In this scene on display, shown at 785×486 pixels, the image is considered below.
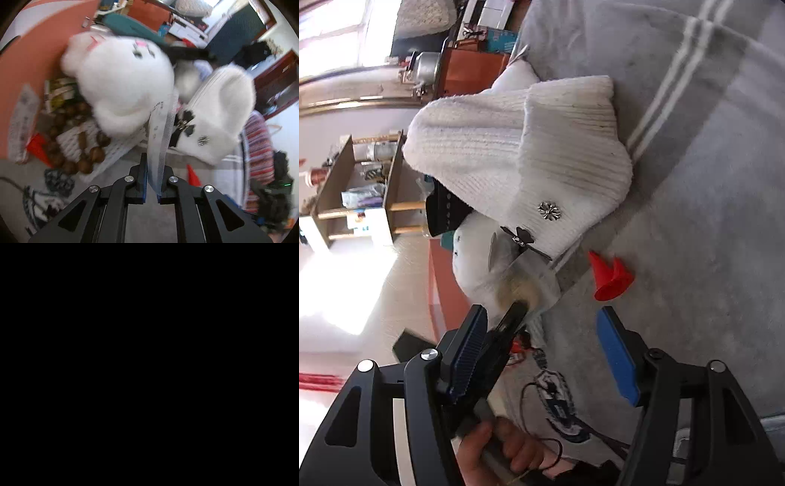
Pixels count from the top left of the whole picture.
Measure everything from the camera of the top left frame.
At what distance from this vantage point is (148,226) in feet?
0.47

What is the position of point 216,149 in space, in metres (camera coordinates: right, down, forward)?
(0.117, 0.039, 0.173)

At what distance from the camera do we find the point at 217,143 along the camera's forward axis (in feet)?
0.56

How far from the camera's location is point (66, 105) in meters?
0.14

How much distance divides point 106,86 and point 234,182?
16.47 inches

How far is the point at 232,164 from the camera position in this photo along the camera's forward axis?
0.932 feet

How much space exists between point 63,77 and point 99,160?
141 mm

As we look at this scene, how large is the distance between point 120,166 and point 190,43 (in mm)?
2031

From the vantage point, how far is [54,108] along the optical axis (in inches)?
4.96

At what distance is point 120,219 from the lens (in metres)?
0.04

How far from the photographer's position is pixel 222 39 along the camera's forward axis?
142.1 centimetres

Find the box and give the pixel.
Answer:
[28, 61]

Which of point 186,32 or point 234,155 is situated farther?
point 186,32

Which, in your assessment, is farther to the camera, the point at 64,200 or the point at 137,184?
the point at 64,200

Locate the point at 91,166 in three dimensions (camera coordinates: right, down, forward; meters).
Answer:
(-0.078, 0.055, 0.140)

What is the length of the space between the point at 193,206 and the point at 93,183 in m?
0.14

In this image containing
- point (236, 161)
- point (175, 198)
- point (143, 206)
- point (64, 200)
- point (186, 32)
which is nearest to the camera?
point (175, 198)

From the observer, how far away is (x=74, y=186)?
124 mm
